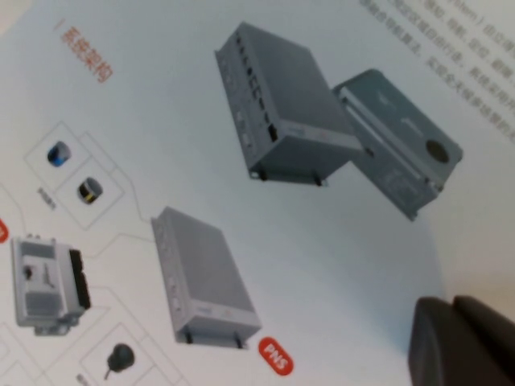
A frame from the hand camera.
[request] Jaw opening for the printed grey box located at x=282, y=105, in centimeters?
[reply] Approximately 3.0 centimeters.
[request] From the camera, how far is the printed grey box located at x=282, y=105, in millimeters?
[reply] 138 millimeters from the camera.
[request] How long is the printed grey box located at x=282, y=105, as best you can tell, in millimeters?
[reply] Best guess, 53 millimeters.
